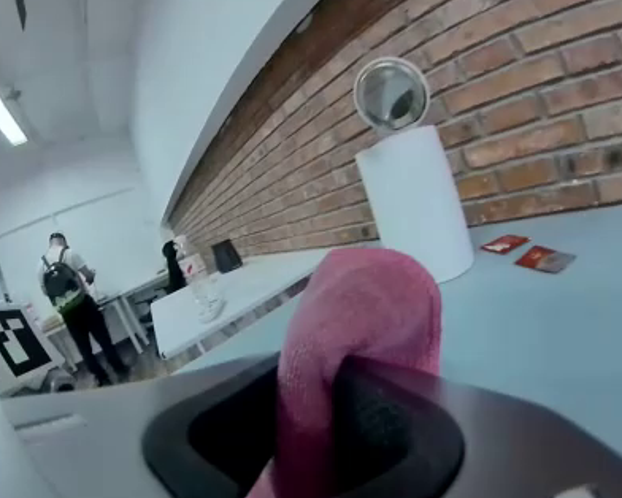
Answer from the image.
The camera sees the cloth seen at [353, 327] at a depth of 3.6 in.
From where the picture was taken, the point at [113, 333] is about 97.0 in away.
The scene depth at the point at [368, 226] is 27.1 in.
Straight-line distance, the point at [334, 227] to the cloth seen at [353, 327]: 28.2 in.
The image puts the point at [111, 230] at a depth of 111.0 in.
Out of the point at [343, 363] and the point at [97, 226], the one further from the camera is the point at [97, 226].
